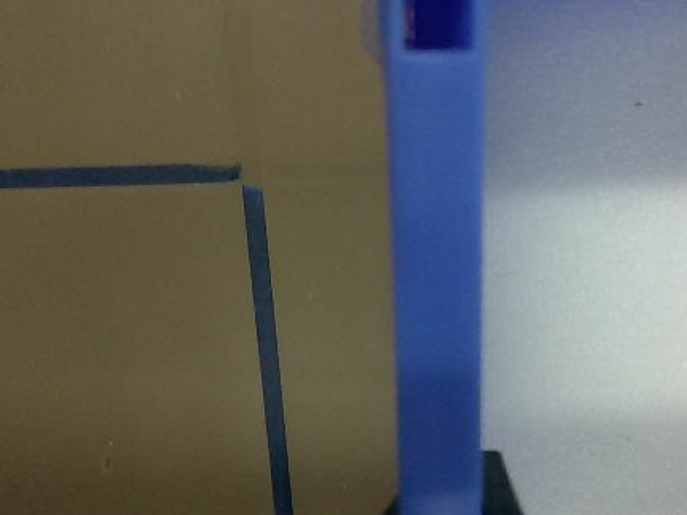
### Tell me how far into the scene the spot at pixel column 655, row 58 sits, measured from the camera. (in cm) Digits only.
30.5

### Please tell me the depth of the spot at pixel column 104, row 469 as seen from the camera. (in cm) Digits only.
42.7

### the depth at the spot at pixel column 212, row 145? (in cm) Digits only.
37.2

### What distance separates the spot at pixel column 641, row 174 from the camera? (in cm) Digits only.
31.9

